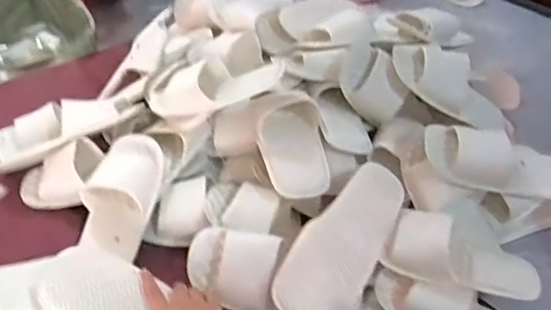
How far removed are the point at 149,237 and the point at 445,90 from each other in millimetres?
504

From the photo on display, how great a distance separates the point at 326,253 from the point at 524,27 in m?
0.79

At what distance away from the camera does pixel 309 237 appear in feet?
2.21

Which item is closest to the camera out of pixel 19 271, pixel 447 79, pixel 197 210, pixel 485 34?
pixel 19 271

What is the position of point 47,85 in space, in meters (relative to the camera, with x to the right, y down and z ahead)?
(-0.444, -0.135, 1.046)

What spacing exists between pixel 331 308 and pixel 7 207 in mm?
501

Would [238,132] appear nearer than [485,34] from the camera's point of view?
Yes

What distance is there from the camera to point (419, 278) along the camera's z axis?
65.9 centimetres

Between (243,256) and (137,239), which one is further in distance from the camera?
(137,239)

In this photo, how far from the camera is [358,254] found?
677 millimetres

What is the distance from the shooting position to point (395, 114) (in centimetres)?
80.7

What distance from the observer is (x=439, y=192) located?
0.73 m

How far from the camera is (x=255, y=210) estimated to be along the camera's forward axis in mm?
730

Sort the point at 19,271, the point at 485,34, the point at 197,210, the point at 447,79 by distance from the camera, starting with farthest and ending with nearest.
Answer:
the point at 485,34 → the point at 447,79 → the point at 197,210 → the point at 19,271

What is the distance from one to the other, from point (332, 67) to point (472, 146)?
0.23 metres

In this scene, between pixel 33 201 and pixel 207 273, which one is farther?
pixel 33 201

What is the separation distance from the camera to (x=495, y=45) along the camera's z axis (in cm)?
123.2

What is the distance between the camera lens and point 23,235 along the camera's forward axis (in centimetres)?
76.3

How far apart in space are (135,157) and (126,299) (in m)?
0.22

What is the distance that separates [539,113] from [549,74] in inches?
3.59

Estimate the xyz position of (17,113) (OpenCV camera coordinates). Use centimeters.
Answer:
(-46.3, -7.5, 96.8)

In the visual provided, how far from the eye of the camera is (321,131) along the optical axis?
0.77 metres

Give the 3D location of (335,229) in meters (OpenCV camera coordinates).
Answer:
(0.078, 0.096, 0.679)
